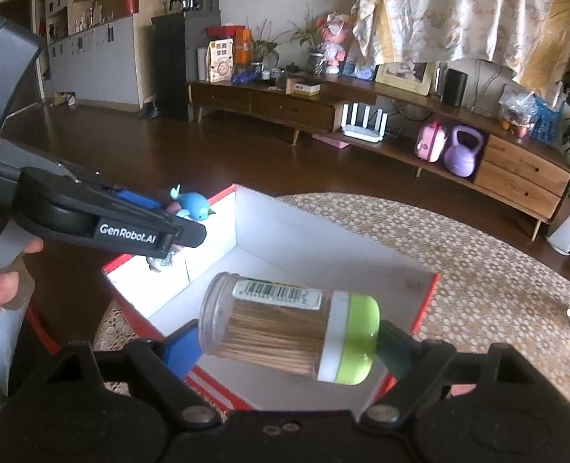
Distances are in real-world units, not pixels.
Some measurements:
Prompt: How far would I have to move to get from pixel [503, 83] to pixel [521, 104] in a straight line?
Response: approx 0.25 m

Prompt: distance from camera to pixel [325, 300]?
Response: Looks like 0.12 m.

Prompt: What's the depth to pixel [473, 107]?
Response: Roughly 1.48 m.

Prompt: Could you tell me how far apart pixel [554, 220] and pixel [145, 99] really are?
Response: 3.22 m

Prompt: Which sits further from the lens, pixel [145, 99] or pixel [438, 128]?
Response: Pixel [145, 99] is deeper.

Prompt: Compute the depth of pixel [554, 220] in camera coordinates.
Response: Its depth is about 1.21 m.

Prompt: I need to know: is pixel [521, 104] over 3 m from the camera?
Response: No

